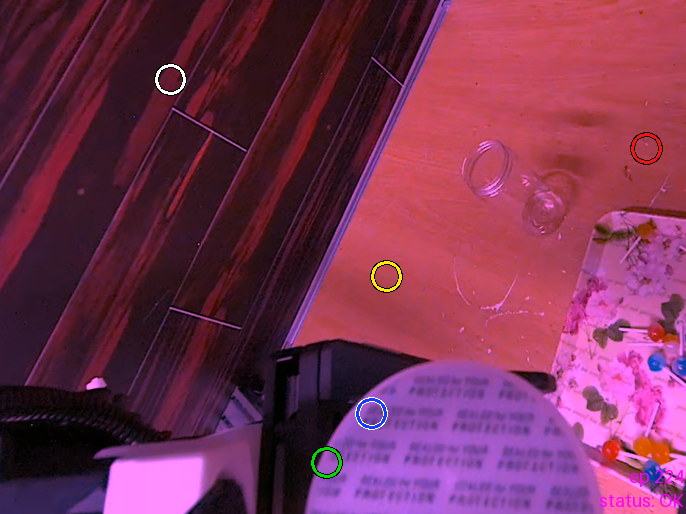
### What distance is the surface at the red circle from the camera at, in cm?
47.0 cm

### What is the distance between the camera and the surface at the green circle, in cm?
9.8 cm

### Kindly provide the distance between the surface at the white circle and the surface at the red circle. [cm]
58.2 cm

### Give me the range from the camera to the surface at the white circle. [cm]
70.8 cm

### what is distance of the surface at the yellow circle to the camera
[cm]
70.2 cm

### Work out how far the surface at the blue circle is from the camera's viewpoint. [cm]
9.9 cm

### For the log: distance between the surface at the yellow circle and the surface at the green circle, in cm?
60.8 cm

